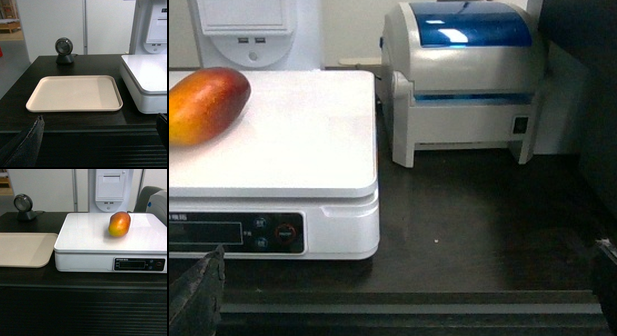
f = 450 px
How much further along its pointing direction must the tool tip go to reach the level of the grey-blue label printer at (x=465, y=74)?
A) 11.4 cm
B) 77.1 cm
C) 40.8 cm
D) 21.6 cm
C
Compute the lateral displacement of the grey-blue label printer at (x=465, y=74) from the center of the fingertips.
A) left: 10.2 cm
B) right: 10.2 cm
B
